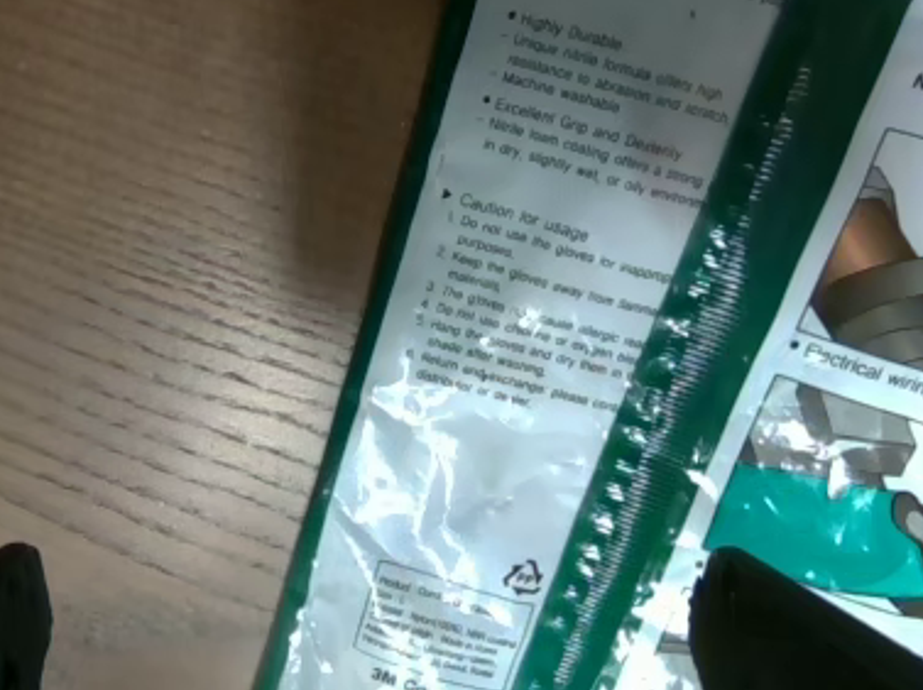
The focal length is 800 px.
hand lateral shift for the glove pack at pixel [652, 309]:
0.056 m to the right
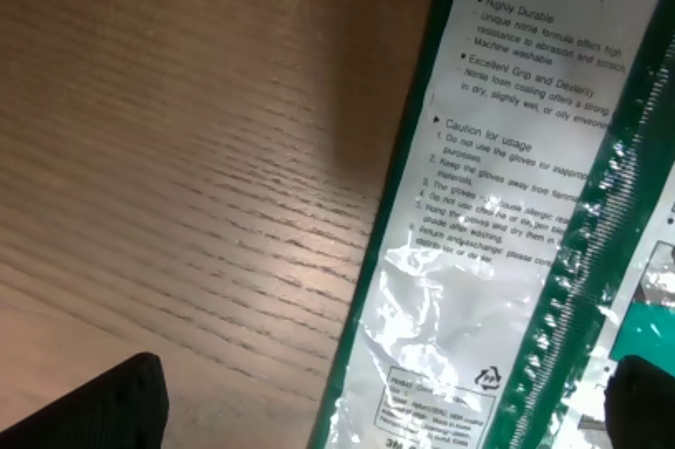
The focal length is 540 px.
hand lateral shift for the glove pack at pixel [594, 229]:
0.060 m to the right
